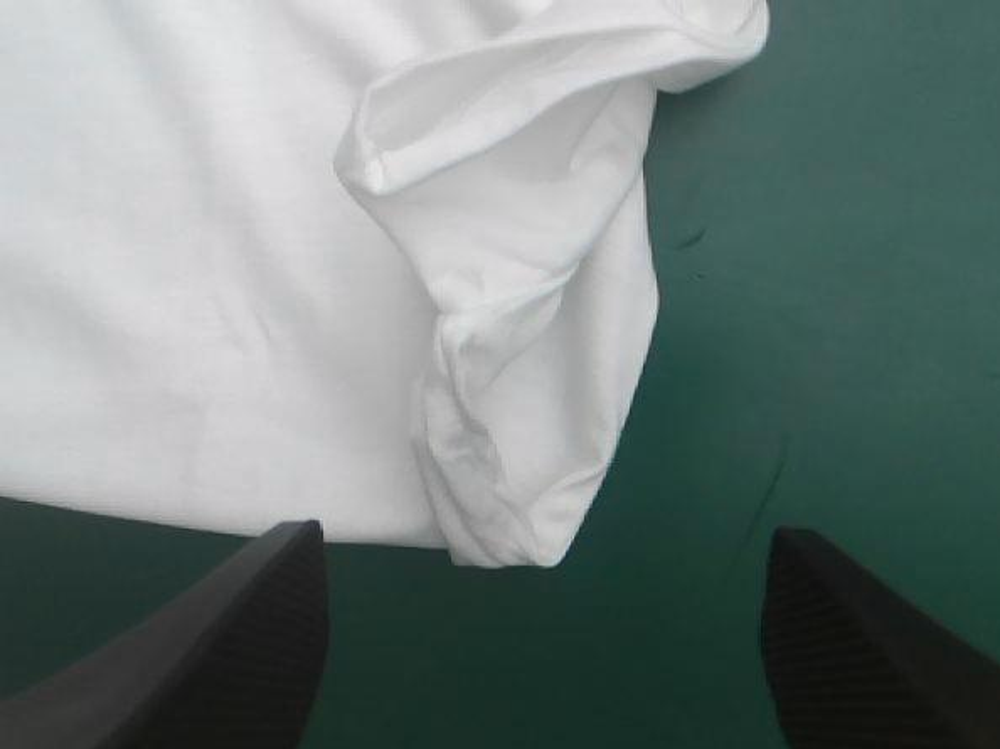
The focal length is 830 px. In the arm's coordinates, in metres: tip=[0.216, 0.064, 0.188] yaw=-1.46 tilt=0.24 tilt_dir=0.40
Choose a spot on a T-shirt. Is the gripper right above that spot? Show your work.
T-shirt: at (327, 276)
Going straight down, the gripper lands at: (568, 430)
Error right in the picture ≈ -0.066 m
Error up in the picture ≈ 0.041 m
Picture right, in the arm's axes = (cos(yaw), sin(yaw)) = (cos(-1.46), sin(-1.46)) = (0.111, -0.994)
Picture up, in the arm's axes = (-sin(yaw), cos(yaw)) = (0.994, 0.111)
Move = error right × picture right + error up × picture up = -0.066 × (0.111, -0.994) + 0.041 × (0.994, 0.111) = (0.033, 0.070) m
Goal = tip + move = (0.216, 0.064) + (0.033, 0.070) = (0.249, 0.134) m
Distance to move = √(0.033² + 0.070²) = 0.077 m
Lined up (within 0.02 m)? 0.077 ≥ 0.02, so no
